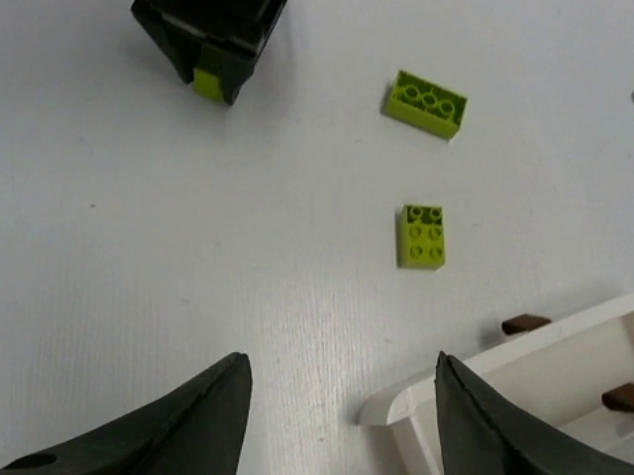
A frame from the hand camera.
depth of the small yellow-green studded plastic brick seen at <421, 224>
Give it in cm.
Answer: 42.5 cm.
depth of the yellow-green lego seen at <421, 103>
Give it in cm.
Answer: 44.8 cm.
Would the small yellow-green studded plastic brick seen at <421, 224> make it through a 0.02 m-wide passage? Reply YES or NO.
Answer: NO.
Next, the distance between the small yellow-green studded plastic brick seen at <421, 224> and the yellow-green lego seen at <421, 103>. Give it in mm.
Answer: 108 mm.
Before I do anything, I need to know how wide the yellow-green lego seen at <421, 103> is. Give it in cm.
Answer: 3.9 cm.
